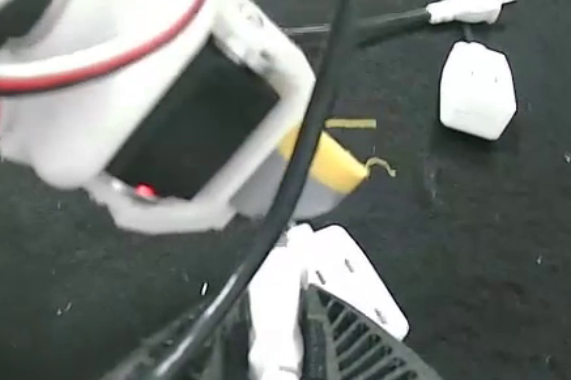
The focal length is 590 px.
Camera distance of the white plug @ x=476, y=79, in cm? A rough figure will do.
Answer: Depth: 27 centimeters.
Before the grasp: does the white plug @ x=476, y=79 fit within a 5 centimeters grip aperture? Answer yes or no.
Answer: Yes
